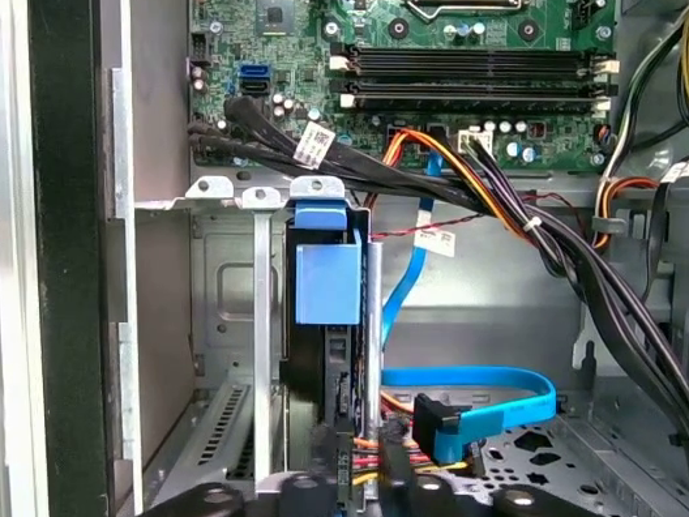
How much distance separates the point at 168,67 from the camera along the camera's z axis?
25.6 centimetres

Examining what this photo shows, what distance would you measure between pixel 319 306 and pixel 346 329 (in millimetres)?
14

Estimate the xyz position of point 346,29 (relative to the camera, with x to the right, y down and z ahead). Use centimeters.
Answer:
(0.1, -13.1, 29.2)

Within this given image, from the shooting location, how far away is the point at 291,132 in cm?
29.4

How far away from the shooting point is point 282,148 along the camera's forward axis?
0.238 meters

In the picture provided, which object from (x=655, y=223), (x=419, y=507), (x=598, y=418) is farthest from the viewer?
(x=598, y=418)

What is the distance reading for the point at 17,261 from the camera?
32.1 centimetres

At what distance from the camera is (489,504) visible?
10.7 centimetres

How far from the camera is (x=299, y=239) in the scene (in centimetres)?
16.7

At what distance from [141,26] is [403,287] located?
17.2 centimetres

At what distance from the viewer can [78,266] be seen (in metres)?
0.147

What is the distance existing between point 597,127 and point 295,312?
0.742 ft

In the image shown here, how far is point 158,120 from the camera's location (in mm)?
243

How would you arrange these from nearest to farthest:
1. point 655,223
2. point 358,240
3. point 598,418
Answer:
point 358,240 < point 655,223 < point 598,418

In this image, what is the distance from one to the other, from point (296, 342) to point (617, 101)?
254 mm

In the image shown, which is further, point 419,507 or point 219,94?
point 219,94

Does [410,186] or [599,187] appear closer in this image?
[410,186]

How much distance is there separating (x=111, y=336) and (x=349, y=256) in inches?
3.05

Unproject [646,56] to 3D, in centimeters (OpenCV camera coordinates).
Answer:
(17.2, -11.5, 29.5)

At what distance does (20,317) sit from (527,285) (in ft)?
1.074

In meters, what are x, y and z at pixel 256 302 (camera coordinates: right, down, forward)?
(-0.029, 0.014, 0.171)

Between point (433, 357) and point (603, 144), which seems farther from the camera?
point (433, 357)

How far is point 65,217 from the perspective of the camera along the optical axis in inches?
5.72
